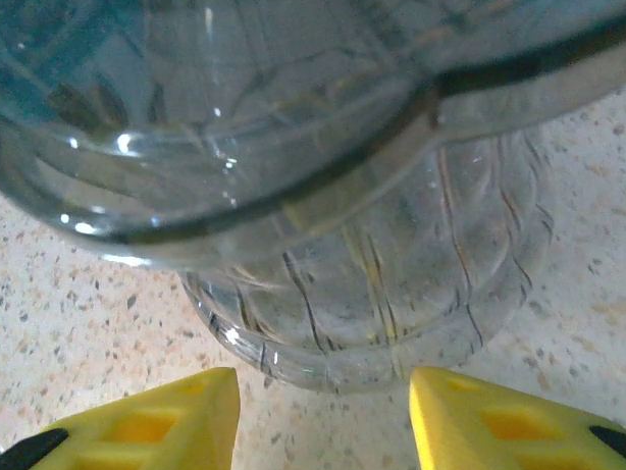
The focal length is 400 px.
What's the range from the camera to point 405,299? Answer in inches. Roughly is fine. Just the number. 5
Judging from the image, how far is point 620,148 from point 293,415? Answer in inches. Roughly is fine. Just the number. 5
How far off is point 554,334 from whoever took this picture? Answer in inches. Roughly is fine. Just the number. 4
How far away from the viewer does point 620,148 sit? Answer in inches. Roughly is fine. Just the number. 5
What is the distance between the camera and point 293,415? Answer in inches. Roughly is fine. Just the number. 5
